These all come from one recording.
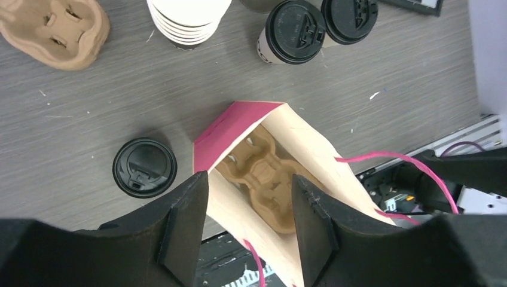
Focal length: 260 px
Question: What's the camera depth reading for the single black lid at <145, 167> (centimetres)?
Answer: 40.3

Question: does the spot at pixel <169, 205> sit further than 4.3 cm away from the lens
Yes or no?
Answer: yes

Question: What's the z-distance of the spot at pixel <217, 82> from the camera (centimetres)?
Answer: 46.0

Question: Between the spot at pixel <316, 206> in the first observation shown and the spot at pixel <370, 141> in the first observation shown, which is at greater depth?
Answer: spot at pixel <370, 141> in the first observation shown

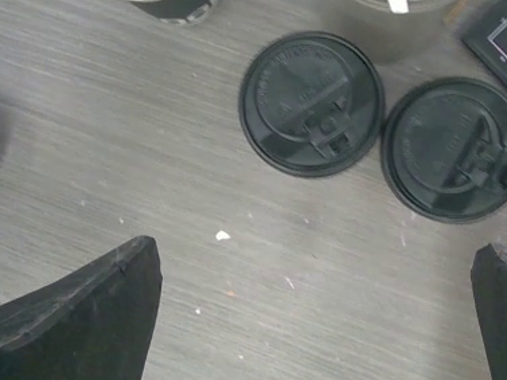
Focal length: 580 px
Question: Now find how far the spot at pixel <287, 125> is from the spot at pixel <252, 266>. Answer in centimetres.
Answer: 15.9

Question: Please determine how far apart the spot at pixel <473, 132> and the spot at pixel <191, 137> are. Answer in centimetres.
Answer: 23.2

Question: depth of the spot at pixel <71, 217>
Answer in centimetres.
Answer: 49.3

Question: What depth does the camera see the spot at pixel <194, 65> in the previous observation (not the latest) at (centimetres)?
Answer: 44.6

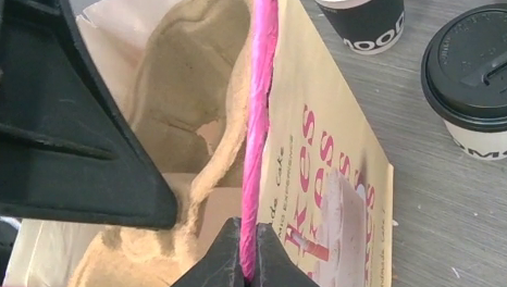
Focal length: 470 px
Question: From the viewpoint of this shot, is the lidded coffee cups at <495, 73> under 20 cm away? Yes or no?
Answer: no

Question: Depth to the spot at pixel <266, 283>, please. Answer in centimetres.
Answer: 9.2

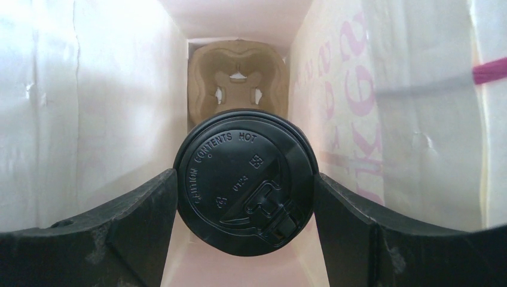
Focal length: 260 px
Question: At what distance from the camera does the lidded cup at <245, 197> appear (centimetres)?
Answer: 14.4

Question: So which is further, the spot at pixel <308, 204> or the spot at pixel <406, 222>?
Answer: spot at pixel <308, 204>

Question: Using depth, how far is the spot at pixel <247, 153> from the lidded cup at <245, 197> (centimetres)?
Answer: 2.5

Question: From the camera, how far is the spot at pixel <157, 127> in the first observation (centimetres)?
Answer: 44.6

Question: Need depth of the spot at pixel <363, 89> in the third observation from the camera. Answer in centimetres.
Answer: 46.7

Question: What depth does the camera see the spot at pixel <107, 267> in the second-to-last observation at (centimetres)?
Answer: 19.7

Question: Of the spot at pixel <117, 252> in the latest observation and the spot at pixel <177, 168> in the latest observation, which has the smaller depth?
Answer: spot at pixel <117, 252> in the latest observation

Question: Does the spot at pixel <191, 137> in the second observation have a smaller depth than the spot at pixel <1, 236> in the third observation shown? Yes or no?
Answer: yes

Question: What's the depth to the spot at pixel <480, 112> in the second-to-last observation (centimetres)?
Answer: 29.6

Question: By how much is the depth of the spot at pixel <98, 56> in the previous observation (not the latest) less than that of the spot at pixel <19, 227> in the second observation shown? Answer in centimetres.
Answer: 24.5

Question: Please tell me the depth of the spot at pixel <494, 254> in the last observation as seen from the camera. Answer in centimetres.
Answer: 4.3

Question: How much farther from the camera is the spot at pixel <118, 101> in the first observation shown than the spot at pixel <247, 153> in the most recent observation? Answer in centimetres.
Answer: 28.1

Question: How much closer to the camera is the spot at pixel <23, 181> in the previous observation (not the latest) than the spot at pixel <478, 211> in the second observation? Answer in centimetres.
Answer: 18.5

